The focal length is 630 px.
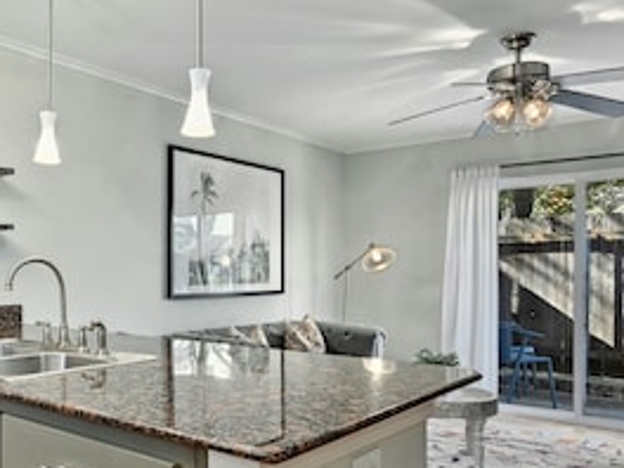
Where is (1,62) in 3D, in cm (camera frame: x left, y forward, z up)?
(165, 311, 91)

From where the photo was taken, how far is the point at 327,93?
14.9ft

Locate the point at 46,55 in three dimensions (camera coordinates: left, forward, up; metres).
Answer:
(1.49, 3.33, 1.00)

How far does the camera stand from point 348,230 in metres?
6.58

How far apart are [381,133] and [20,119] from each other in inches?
137

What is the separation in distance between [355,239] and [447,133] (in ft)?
4.34

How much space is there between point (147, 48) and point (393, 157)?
3.41m

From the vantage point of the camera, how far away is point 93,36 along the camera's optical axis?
3.18 m

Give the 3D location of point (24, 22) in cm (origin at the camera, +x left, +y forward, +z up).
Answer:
(142, 292, 105)

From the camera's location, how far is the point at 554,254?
19.2ft

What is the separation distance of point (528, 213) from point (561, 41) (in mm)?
2457

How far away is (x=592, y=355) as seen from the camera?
5664 millimetres

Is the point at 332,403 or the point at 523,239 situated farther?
the point at 523,239

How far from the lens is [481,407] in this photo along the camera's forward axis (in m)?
3.70

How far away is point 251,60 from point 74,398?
2819mm

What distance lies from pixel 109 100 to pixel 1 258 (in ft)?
4.14

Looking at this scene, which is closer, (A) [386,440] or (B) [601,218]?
(A) [386,440]

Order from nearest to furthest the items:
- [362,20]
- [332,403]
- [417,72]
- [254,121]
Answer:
[332,403]
[362,20]
[417,72]
[254,121]

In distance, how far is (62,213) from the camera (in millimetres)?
3420

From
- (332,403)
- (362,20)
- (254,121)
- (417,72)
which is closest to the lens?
(332,403)

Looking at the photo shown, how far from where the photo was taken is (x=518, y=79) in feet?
11.8

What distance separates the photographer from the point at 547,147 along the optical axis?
5818mm

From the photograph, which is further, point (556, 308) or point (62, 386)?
point (556, 308)
